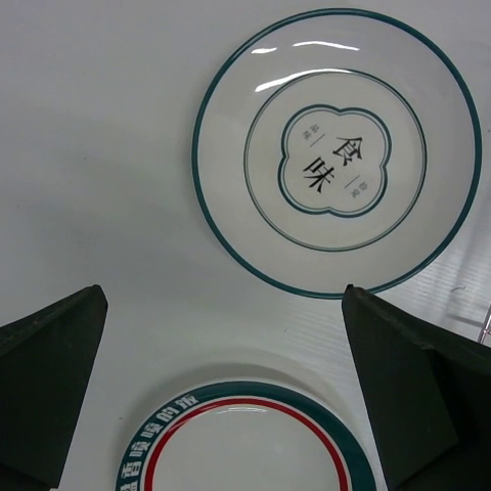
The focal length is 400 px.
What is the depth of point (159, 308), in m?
0.311
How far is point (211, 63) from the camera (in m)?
0.298
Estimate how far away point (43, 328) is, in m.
0.104
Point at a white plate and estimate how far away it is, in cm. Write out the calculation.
Location: (337, 138)
Edges: (192, 153), (480, 153)
Size in pixels = 480 - 192 = 288 px
Actual size ~ 20.2 cm
Depth = focal length * actual size / size in pixels = 400 * 20.2 / 288 = 28.1 cm
